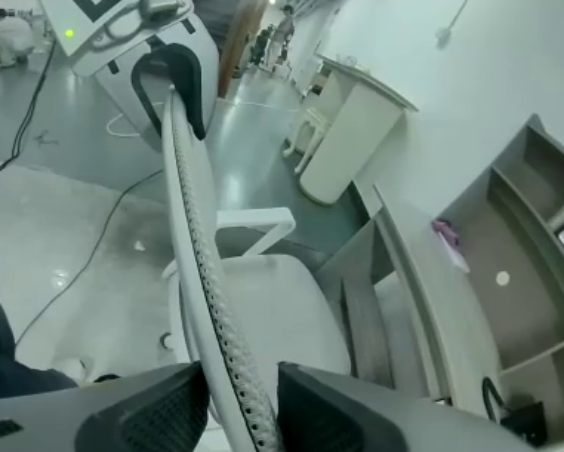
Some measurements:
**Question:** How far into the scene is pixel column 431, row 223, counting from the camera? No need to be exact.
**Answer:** Approximately 36 in

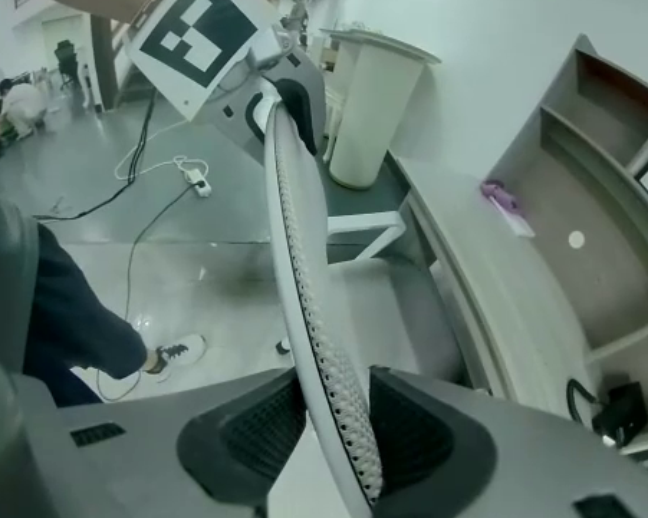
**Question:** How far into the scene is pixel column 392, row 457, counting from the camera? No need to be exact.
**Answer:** Approximately 3 in

